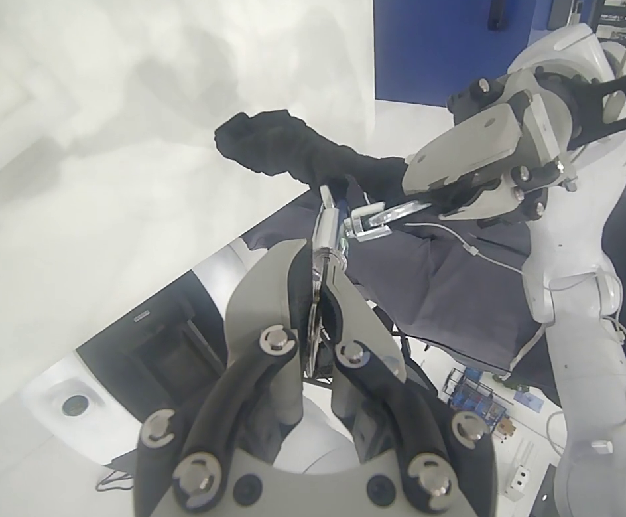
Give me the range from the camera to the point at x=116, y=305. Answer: 34.9 centimeters
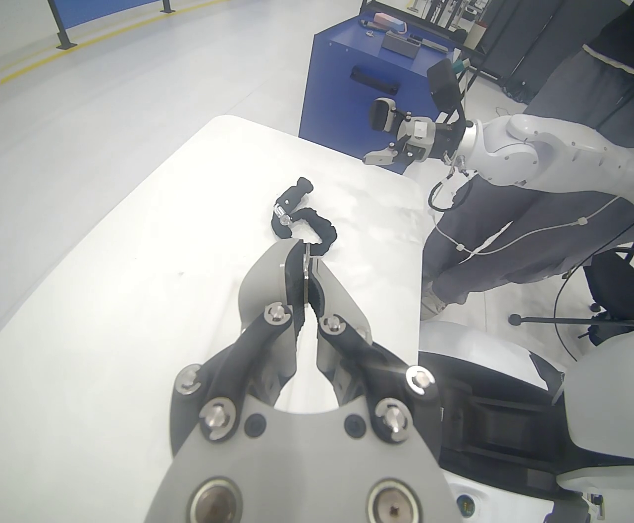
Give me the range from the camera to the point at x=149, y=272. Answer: 38.1 centimeters
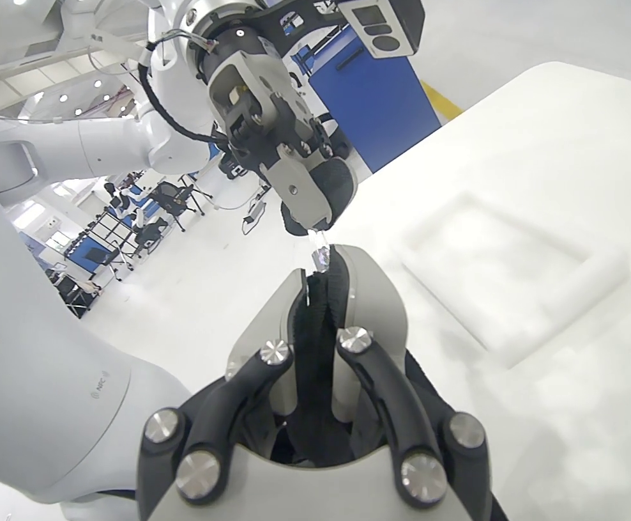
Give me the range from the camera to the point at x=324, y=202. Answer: 18.7 centimeters
